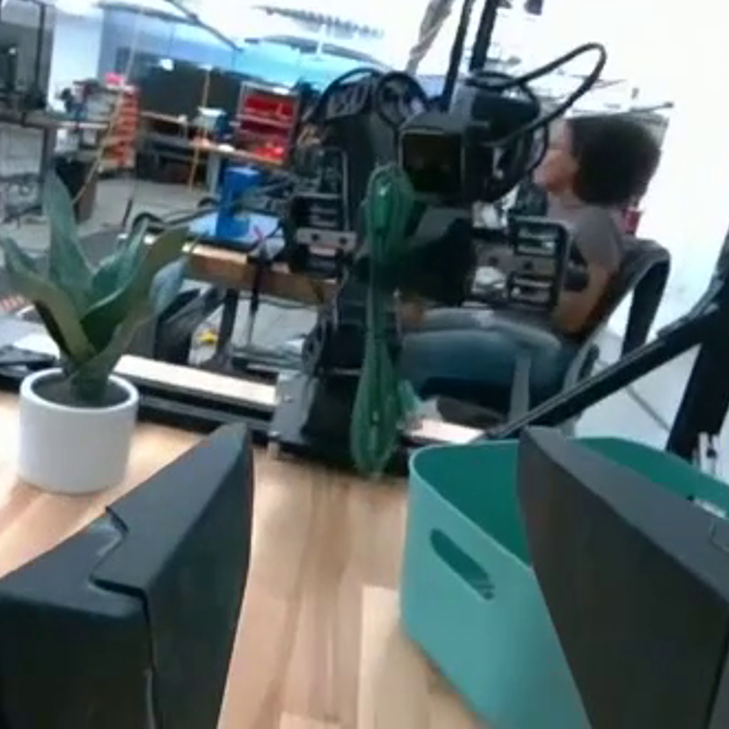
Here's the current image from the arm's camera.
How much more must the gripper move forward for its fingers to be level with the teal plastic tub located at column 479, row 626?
24.6 cm
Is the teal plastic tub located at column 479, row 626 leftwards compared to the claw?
no
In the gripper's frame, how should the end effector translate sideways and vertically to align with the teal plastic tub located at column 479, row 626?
right 7.3 cm, down 25.3 cm
